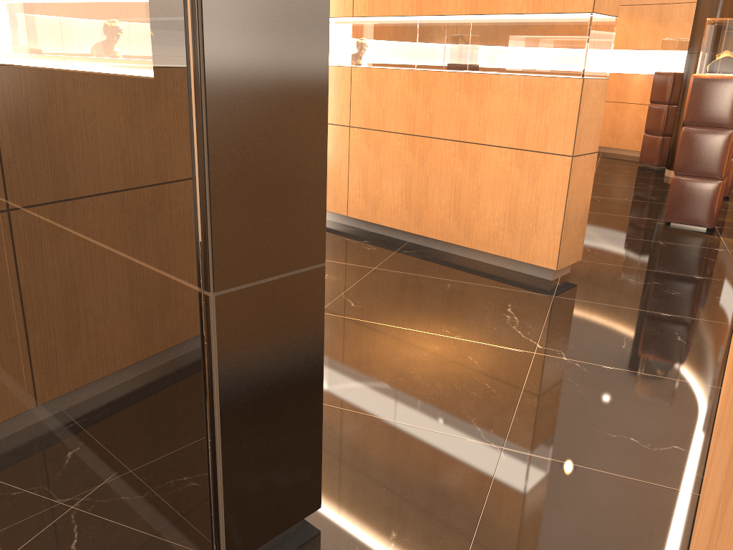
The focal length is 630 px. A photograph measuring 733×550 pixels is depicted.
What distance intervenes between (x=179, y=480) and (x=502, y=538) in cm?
111

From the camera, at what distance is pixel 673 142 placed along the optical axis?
950 cm

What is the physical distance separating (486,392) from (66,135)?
2360mm

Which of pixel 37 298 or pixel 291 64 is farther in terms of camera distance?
pixel 291 64

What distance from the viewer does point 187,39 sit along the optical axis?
1.42m

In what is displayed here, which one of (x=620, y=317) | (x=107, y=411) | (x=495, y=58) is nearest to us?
(x=107, y=411)

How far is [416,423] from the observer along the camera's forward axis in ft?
9.20

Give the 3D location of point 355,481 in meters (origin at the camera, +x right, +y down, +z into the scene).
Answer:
(-0.04, 0.78, 2.40)

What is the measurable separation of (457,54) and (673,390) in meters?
2.92

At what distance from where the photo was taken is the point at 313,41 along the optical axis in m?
1.65

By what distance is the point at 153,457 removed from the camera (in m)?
1.59

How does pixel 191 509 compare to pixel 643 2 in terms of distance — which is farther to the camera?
pixel 643 2

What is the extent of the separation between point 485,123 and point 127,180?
381cm

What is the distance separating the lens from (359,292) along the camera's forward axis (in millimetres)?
4353

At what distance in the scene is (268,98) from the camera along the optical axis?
5.23ft

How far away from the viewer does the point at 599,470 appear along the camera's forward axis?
2.53 meters

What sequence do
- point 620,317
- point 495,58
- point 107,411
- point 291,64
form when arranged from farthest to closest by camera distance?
1. point 495,58
2. point 620,317
3. point 291,64
4. point 107,411

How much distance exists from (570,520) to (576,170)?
2844mm

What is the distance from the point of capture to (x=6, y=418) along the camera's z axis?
1.23 m

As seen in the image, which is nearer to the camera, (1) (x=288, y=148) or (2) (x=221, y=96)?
(2) (x=221, y=96)

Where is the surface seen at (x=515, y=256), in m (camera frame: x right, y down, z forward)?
(1.14, -0.14, 4.85)

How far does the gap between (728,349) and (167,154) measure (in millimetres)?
3473

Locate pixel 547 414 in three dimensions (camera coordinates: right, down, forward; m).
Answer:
(0.83, 0.64, 2.92)
